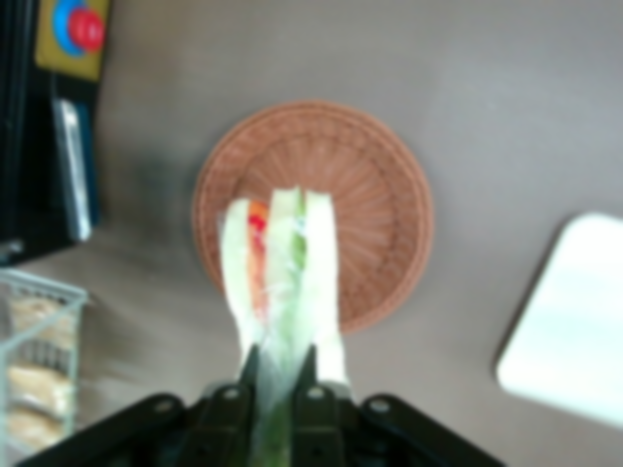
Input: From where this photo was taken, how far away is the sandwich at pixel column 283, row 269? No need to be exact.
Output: 6 inches
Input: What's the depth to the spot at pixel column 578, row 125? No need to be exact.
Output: 18 inches
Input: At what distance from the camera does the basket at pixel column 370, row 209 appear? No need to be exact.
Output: 19 inches
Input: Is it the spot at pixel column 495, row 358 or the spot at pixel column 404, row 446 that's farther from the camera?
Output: the spot at pixel column 495, row 358
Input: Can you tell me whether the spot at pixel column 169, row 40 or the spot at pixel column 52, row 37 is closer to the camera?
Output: the spot at pixel column 52, row 37
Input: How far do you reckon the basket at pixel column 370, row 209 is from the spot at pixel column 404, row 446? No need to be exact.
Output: 16 inches
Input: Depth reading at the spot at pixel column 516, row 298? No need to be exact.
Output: 20 inches
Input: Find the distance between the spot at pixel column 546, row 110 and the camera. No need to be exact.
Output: 18 inches
